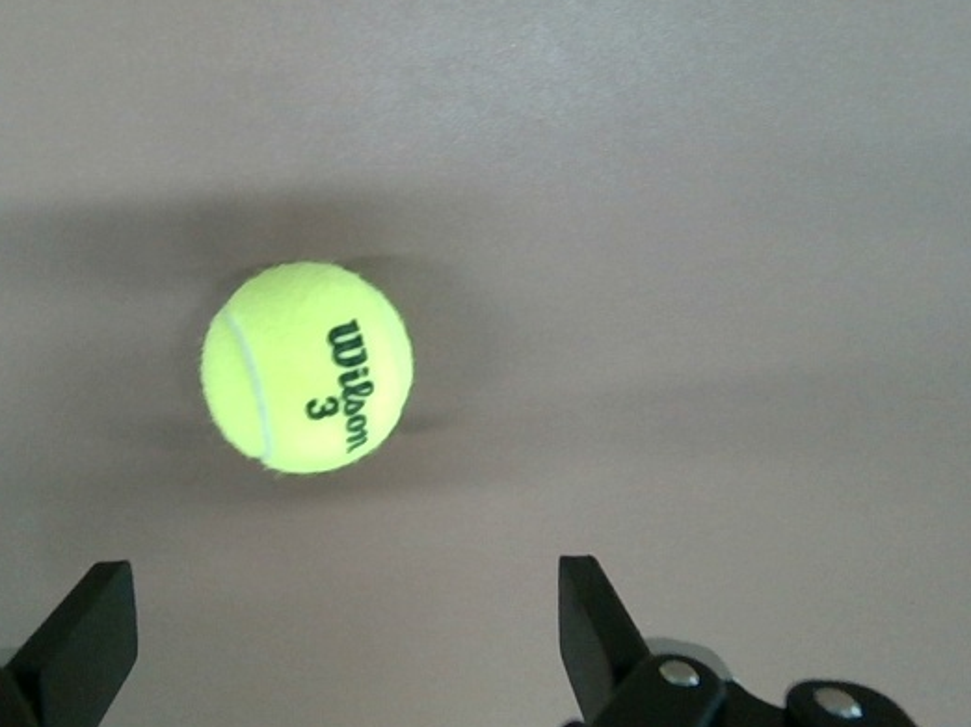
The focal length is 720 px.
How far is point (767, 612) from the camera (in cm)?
29.9
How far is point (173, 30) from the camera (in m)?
0.242
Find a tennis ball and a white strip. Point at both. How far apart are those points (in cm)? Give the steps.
Tennis ball: at (305, 357), depth ≈ 21.1 cm
White strip: at (248, 354), depth ≈ 21.4 cm
Offset across the image ≈ 1.8 cm
Depth offset = 21.4 - 21.1 = 0.3 cm
Total distance = √(offset across the image² + depth offset²) = √(1.8² + 0.3²) = 1.8 cm
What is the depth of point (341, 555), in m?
0.289
